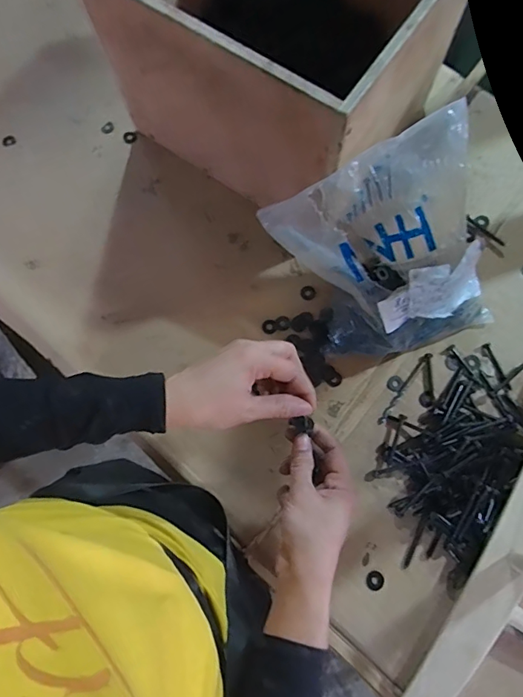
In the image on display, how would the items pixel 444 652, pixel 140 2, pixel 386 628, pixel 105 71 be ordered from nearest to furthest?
1. pixel 140 2
2. pixel 444 652
3. pixel 386 628
4. pixel 105 71

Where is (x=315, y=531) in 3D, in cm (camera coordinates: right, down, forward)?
(4.3, 14.7, 37.1)

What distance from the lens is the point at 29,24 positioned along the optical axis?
27.86 inches

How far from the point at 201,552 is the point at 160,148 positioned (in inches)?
20.97

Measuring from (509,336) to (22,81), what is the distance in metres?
0.77

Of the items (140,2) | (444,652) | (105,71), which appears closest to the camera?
(140,2)

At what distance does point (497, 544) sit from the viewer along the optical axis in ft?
1.60

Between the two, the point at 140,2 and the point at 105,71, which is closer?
the point at 140,2

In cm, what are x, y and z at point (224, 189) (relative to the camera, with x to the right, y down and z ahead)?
(-5.0, -21.7, 62.9)

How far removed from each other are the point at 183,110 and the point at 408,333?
0.38 meters

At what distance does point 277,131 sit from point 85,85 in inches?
14.49

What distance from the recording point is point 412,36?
0.40 metres

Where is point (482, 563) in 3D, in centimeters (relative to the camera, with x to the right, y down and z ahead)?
(23.2, 22.6, 48.5)

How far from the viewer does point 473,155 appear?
627mm

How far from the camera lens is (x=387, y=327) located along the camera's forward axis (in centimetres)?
50.4

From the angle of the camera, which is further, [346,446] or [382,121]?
[346,446]

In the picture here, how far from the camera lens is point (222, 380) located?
386mm

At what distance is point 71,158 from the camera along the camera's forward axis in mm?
661

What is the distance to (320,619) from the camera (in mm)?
347

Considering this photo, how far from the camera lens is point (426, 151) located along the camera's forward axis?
45.0 centimetres

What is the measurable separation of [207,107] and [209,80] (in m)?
0.05

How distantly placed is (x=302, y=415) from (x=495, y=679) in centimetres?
37.1

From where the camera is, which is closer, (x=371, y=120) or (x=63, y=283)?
(x=371, y=120)
